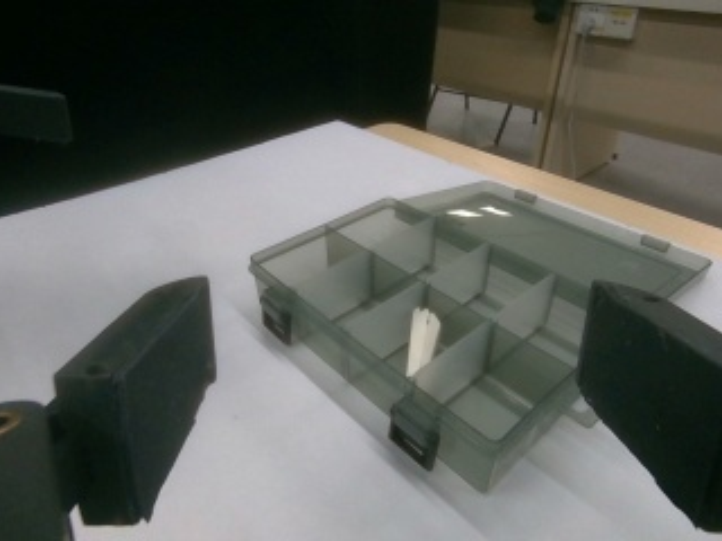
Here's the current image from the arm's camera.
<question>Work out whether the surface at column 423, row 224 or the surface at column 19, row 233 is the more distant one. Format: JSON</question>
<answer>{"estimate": "surface at column 19, row 233"}</answer>
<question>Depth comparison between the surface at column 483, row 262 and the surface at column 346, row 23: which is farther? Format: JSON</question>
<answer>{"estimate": "surface at column 346, row 23"}</answer>
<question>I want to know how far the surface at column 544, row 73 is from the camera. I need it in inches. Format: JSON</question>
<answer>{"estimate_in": 70.2}</answer>
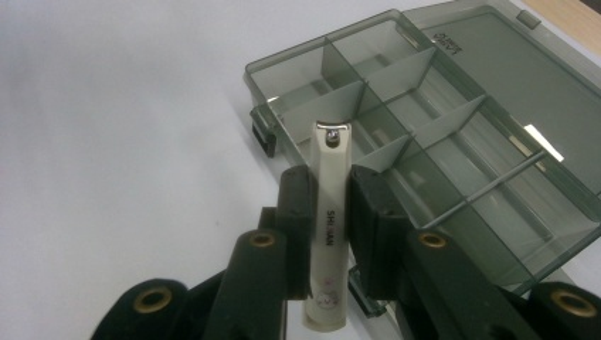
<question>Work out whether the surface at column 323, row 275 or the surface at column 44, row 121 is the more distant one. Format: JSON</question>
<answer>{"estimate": "surface at column 44, row 121"}</answer>
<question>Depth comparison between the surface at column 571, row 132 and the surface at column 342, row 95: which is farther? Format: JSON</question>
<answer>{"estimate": "surface at column 571, row 132"}</answer>
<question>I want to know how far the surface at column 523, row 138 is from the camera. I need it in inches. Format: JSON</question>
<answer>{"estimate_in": 7.4}</answer>
